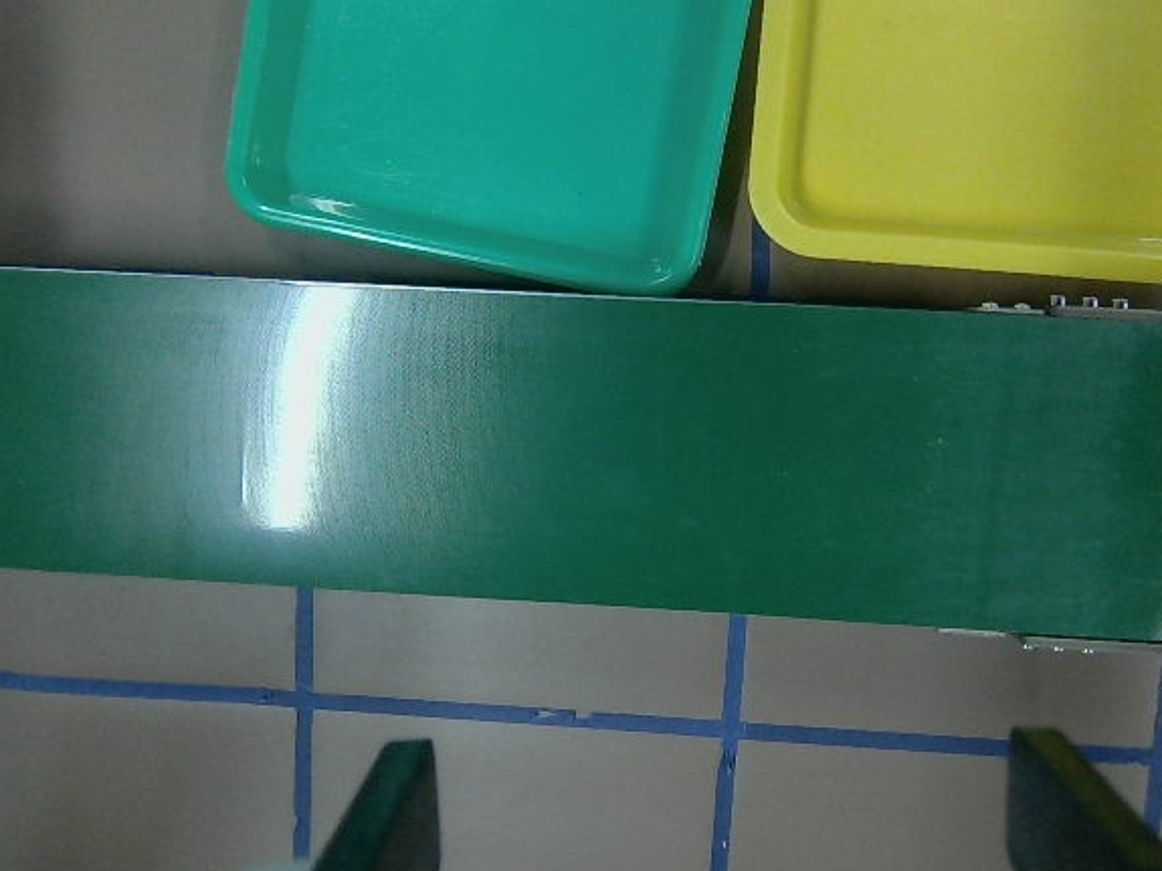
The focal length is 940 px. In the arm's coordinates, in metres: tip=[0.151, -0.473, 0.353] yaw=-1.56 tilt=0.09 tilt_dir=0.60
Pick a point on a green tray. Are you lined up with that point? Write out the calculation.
Green tray: at (506, 102)
Going straight down, the gripper lands at: (706, 517)
Offset right in the picture: about -0.102 m
Offset up in the picture: about 0.215 m
Picture right, in the arm's axes = (cos(yaw), sin(yaw)) = (cos(-1.56), sin(-1.56)) = (0.011, -1.000)
Picture up, in the arm's axes = (-sin(yaw), cos(yaw)) = (1.000, 0.011)
Move = offset right * picture right + offset up * picture up = -0.102 * (0.011, -1.000) + 0.215 * (1.000, 0.011) = (0.214, 0.104) m
Goal = tip + move = (0.151, -0.473) + (0.214, 0.104) = (0.365, -0.369) m
Distance to move = sqrt(0.214^2 + 0.104^2) = 0.238 m
Lined up (within 0.02 m)? 0.238 >= 0.02, so no
